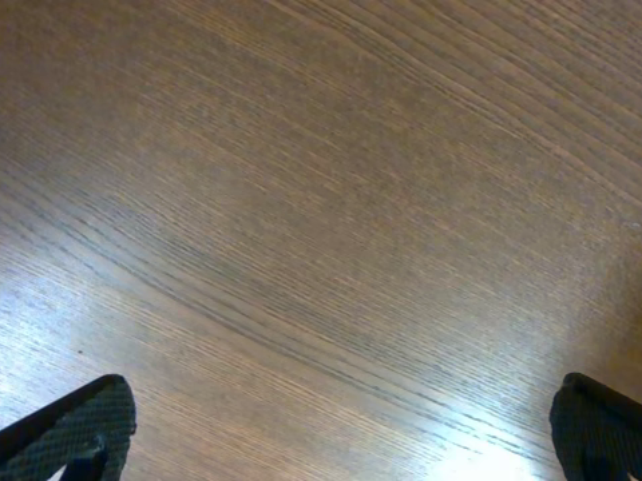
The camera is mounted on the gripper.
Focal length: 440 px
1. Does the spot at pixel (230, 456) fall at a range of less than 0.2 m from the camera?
Nope.
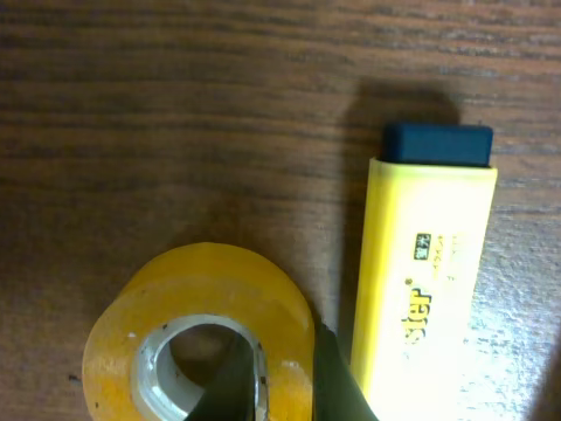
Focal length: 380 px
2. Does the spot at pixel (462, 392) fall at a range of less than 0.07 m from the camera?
Nope.
